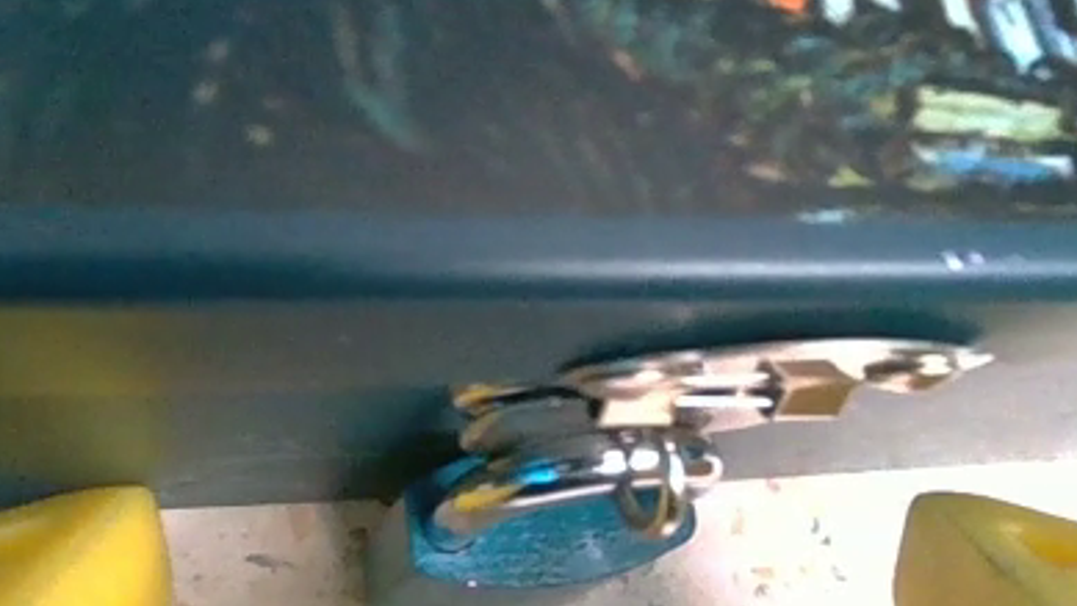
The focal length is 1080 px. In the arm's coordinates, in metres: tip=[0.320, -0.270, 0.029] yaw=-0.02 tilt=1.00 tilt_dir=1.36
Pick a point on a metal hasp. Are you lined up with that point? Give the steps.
Metal hasp: at (580, 477)
Spot straight below the gripper: (529, 546)
Gap right in the image ≈ -0.001 m
Gap up in the image ≈ 0.002 m
Image right, in the arm's axes = (cos(yaw), sin(yaw)) = (cos(-0.02), sin(-0.02)) = (1.000, -0.020)
Image up, in the arm's axes = (-sin(yaw), cos(yaw)) = (0.020, 1.000)
Move = gap right × image right + gap up × image up = -0.001 × (1.000, -0.020) + 0.002 × (0.020, 1.000) = (-0.001, 0.002) m
Target = tip + move = (0.320, -0.270) + (-0.001, 0.002) = (0.319, -0.268) m
Length of the move = √((-0.001)² + 0.002²) = 0.002 m
Lined up (within 0.02 m)? 0.002 < 0.02, so yes
